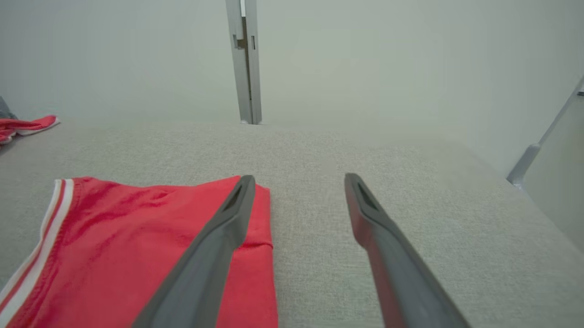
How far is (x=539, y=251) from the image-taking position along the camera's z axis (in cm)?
24.0

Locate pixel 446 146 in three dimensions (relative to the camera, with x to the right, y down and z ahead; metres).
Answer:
(0.301, -0.033, 0.431)

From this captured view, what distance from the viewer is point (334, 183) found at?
0.31 meters

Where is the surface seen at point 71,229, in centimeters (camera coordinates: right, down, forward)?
(-19.5, 6.0, 19.2)

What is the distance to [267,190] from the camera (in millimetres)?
267

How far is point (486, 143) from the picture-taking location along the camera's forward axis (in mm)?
751

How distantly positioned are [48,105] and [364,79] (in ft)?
3.84

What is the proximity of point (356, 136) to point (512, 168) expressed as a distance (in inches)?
30.38

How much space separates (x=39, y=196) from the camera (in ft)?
0.90

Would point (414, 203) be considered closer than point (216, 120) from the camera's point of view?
Yes

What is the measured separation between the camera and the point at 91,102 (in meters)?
0.81

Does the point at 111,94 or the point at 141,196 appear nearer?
the point at 141,196

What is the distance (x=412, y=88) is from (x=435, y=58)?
95 mm

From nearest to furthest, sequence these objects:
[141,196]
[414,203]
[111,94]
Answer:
[141,196] < [414,203] < [111,94]

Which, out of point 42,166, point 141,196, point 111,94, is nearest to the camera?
point 141,196

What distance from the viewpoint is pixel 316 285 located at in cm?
20.2

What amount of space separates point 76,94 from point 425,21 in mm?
1165

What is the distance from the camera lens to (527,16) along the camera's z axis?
546 mm

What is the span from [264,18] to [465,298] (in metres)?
0.71

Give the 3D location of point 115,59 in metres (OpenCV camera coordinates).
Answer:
(-0.570, -0.336, 0.712)

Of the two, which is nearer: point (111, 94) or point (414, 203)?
point (414, 203)

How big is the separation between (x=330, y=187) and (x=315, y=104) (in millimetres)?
488

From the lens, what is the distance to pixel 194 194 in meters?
0.24
